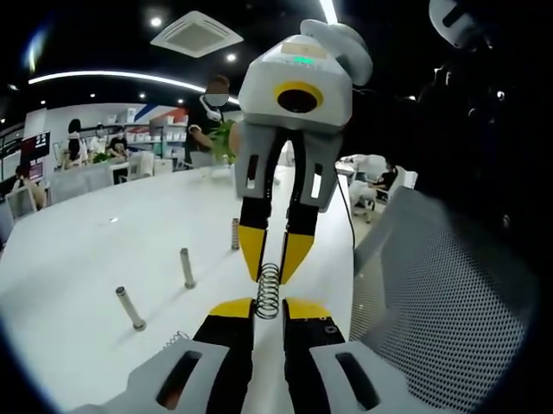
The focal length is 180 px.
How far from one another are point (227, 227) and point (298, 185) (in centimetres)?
30.2

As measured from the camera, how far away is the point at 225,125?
2.659 feet

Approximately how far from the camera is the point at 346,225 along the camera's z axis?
48.7 centimetres

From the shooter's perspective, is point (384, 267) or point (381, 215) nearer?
point (384, 267)

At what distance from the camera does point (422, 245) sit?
0.181 meters

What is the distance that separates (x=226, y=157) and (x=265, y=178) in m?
0.775

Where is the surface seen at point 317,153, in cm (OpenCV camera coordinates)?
(3.4, -4.8, 13.6)

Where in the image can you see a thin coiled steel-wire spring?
(269, 289)

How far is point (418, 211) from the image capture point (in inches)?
8.55

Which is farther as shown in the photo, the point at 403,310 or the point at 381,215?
the point at 381,215

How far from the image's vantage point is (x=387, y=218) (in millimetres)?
299

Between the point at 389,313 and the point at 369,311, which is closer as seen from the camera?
the point at 389,313

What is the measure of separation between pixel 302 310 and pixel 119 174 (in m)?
3.379

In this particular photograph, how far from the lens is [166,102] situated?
127.91 inches

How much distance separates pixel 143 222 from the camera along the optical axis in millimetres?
376

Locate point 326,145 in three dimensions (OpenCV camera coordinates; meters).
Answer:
(0.042, -0.056, 0.135)

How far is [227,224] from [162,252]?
0.569ft

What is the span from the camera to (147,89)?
2731 mm
